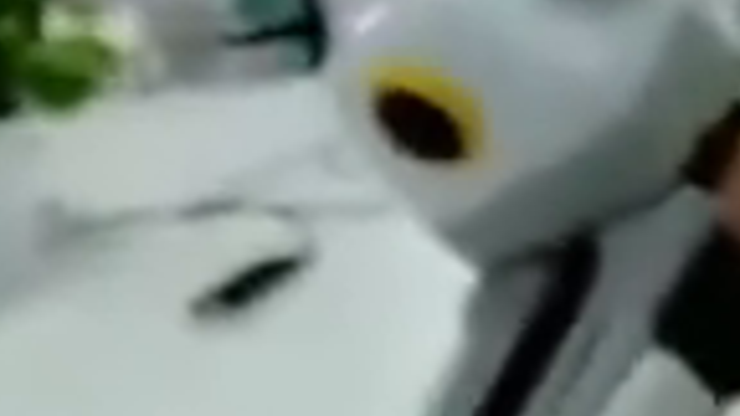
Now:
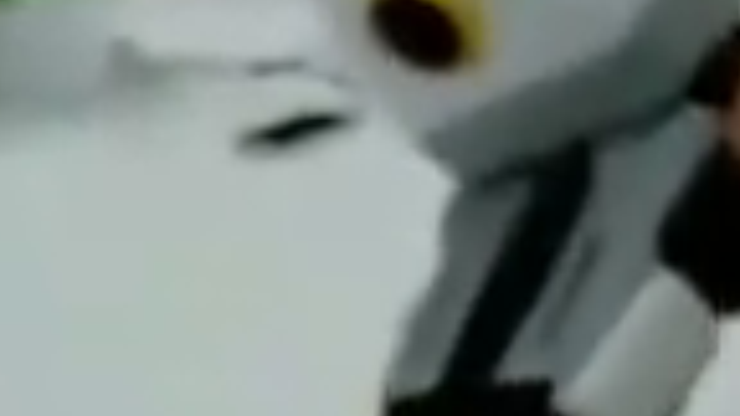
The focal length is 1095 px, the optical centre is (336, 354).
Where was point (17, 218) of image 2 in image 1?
out of view
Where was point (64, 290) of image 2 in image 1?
out of view
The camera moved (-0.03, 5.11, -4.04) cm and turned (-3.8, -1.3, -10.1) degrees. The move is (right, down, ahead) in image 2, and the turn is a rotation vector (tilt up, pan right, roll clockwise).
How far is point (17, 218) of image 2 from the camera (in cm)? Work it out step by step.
Match in image 1: out of view, so can't triangulate
Depth by eye ≈ 59.4 cm
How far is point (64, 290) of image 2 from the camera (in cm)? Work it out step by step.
Match in image 1: out of view, so can't triangulate
Depth by eye ≈ 49.4 cm
